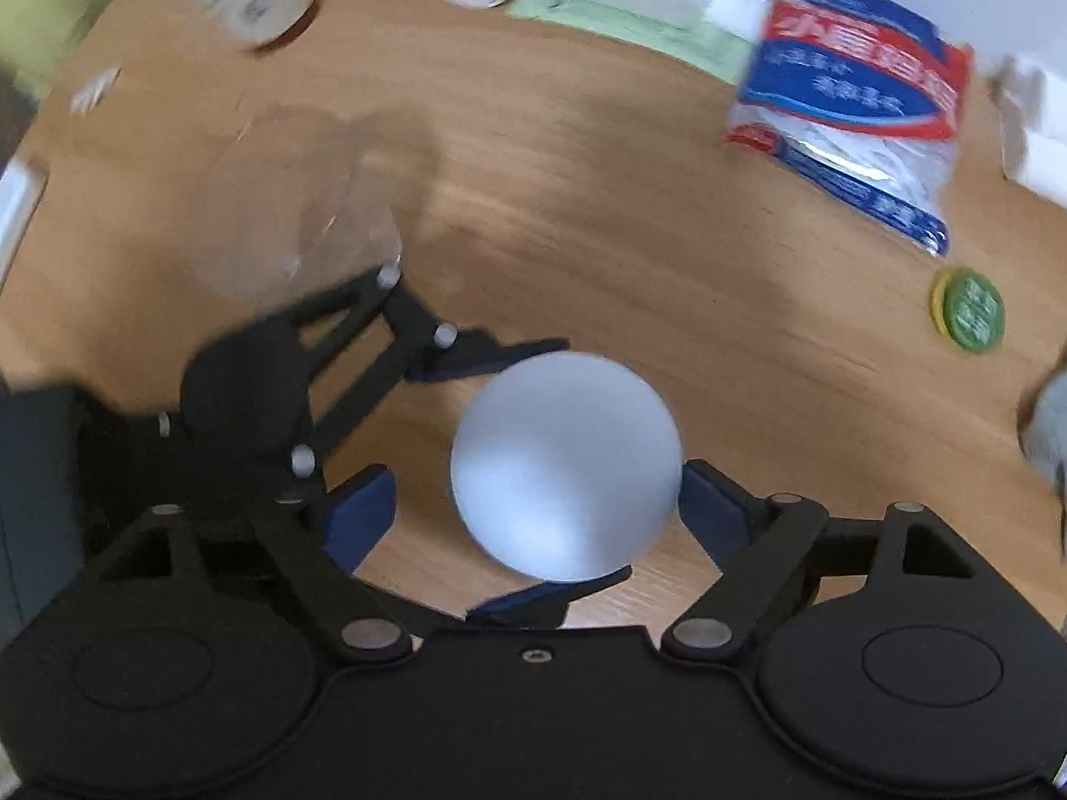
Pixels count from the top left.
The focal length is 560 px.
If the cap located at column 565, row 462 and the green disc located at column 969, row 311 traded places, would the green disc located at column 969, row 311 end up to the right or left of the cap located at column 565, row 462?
left

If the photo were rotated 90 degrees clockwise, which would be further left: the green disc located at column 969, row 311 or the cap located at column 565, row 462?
the cap

